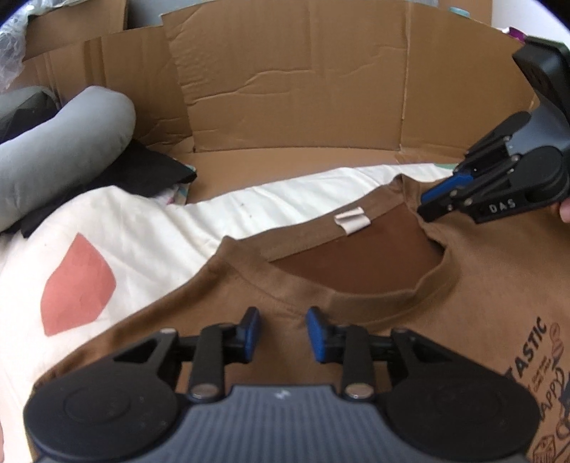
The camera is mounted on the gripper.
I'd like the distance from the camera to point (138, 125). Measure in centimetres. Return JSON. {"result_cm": 31.2}
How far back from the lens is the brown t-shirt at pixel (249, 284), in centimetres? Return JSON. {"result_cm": 17.1}
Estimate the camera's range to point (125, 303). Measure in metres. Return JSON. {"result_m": 0.152}
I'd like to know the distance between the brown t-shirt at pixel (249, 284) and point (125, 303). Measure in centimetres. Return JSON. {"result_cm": 8.5}
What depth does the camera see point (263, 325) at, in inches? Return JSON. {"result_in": 6.1}
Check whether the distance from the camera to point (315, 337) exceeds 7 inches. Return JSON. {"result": false}
